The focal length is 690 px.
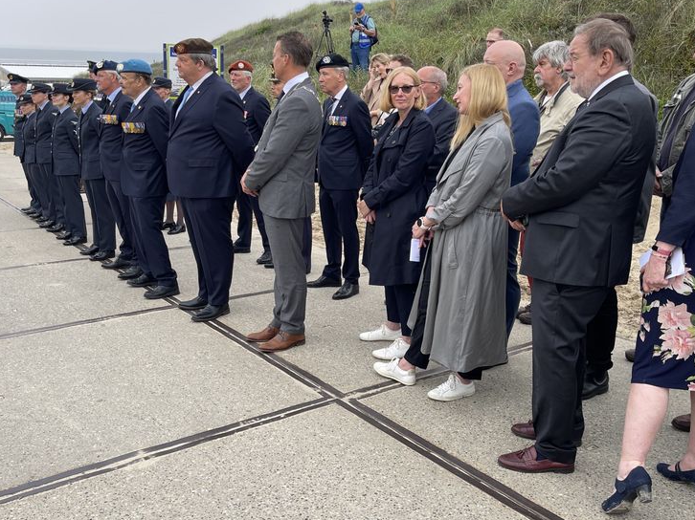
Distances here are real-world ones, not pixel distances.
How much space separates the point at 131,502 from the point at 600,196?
2246 mm

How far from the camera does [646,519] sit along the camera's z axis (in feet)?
8.89

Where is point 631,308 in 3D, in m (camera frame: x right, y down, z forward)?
(2.16, 0.37, 5.31)

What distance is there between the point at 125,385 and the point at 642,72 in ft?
34.3

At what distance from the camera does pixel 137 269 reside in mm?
6338

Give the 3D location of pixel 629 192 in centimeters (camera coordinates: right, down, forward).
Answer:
(113, -27, 278)

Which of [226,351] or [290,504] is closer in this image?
[290,504]

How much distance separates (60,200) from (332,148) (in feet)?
14.9

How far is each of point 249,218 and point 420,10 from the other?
18.4 metres

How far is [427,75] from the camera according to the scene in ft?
15.4

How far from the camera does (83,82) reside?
7.61 metres

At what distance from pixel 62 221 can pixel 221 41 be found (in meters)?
35.2

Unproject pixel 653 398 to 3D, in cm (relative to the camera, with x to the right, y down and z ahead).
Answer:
(117, 53, 268)

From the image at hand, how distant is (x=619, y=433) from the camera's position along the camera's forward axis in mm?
3426

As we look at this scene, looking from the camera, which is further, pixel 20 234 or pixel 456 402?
pixel 20 234

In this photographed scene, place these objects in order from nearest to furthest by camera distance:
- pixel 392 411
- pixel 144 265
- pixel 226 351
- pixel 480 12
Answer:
pixel 392 411 < pixel 226 351 < pixel 144 265 < pixel 480 12

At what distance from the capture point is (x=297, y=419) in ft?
11.6

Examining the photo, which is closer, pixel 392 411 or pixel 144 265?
pixel 392 411

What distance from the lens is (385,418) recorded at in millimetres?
3563

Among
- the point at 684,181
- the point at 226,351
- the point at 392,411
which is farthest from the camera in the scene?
the point at 226,351

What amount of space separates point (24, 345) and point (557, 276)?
11.6 ft

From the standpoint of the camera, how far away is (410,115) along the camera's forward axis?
13.7ft

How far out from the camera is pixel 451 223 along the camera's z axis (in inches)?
139
